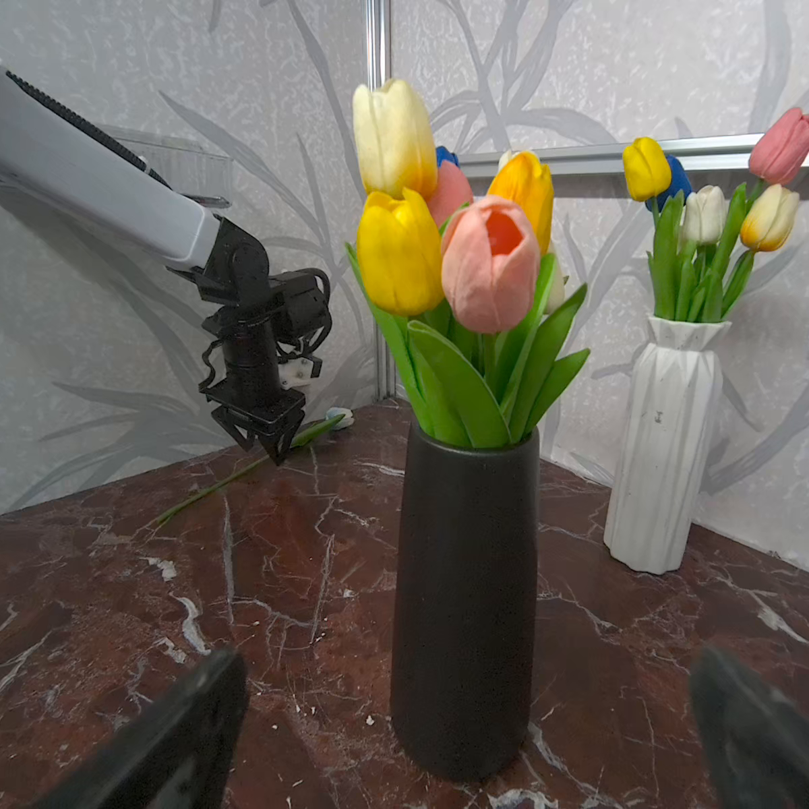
> Would moving the gripper rightward in the image take it from the white vase located at column 675, row 394 toward the black vase located at column 468, row 515?
no
> A time-of-flight sensor at the camera times light round trips. Which gives the longer round trip: the black vase located at column 468, row 515 or the white vase located at column 675, row 394?
the white vase
> Which way, left or right in the camera's view, would the black vase located at column 468, row 515 move if kicked on the side turned away from the white vase located at column 675, row 394?
right
